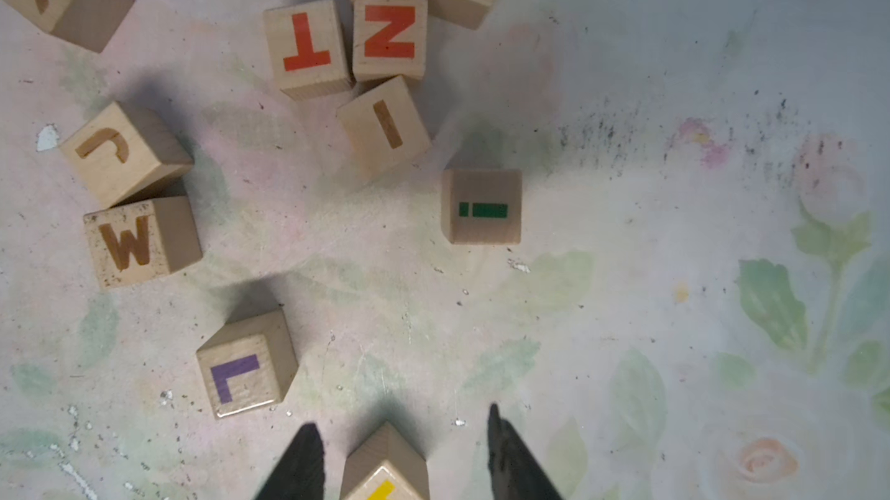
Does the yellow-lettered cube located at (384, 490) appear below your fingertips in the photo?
Yes
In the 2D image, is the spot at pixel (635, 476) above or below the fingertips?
Below
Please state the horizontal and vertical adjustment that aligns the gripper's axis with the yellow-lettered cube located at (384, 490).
0.5cm left / 9.8cm down
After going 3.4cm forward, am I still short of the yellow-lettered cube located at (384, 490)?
Yes
